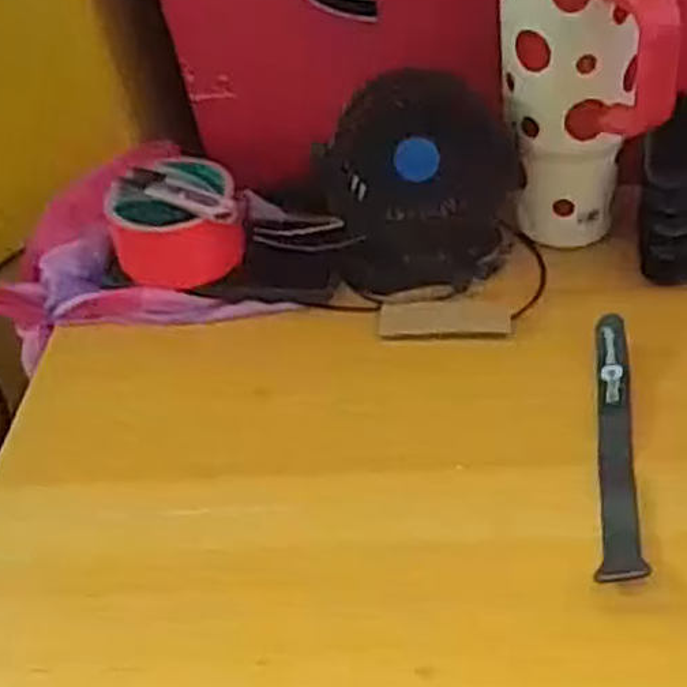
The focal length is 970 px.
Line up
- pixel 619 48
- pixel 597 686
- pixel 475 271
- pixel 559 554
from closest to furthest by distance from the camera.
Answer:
pixel 597 686 < pixel 559 554 < pixel 619 48 < pixel 475 271

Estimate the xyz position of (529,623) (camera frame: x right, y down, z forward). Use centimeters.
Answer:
(9.2, 13.9, 46.9)

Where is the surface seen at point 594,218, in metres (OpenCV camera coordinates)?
(0.174, -0.086, 0.657)

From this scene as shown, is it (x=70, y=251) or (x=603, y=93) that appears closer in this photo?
(x=603, y=93)

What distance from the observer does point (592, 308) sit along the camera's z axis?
632 millimetres

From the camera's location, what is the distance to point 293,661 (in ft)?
1.549

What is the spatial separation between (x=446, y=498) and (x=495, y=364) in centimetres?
10.9

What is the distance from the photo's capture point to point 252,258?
0.696 m

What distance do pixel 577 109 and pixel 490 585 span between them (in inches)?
11.95

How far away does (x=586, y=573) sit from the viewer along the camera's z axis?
47.6 centimetres

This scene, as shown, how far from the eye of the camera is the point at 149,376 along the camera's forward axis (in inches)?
24.82

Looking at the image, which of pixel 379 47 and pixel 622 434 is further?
pixel 379 47

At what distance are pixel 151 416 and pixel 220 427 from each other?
4.3cm

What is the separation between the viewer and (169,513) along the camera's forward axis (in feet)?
1.779

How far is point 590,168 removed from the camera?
0.631 metres

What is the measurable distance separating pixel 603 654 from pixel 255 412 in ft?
0.858

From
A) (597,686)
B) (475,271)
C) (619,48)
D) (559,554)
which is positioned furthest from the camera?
(475,271)

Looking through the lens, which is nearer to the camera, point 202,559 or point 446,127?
point 202,559

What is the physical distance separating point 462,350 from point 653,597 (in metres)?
0.213

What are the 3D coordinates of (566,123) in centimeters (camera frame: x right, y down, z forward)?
(14.1, -13.9, 60.6)

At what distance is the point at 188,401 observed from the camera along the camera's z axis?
61.6 cm

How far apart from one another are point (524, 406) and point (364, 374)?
0.106 meters

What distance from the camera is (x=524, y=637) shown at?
465 mm
